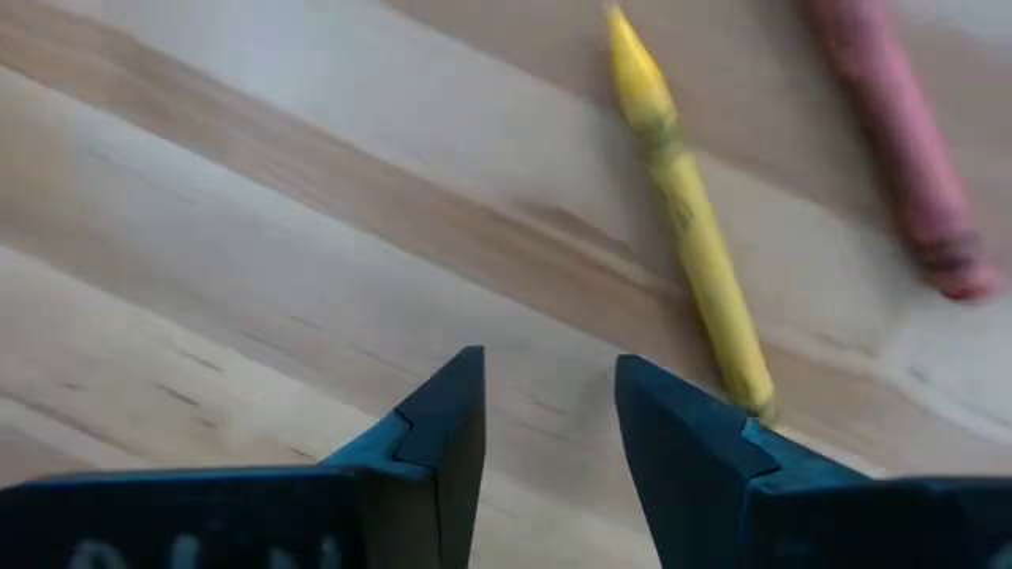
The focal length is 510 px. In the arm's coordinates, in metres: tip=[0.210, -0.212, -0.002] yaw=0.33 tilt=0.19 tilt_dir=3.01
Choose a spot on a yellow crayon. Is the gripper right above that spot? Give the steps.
Yellow crayon: at (683, 222)
Spot straight below the gripper: (567, 359)
Error right in the image: about 0.022 m
Error up in the image: about 0.033 m
Image right, in the arm's axes = (cos(yaw), sin(yaw)) = (cos(0.33), sin(0.33)) = (0.946, 0.324)
Image up, in the arm's axes = (-sin(yaw), cos(yaw)) = (-0.324, 0.946)
Move = error right * image right + error up * image up = 0.022 * (0.946, 0.324) + 0.033 * (-0.324, 0.946) = (0.010, 0.038) m
Goal = tip + move = (0.210, -0.212) + (0.010, 0.038) = (0.220, -0.174) m
Distance to move = sqrt(0.010^2 + 0.038^2) = 0.039 m
Lined up (within 0.02 m)? 0.039 >= 0.02, so no
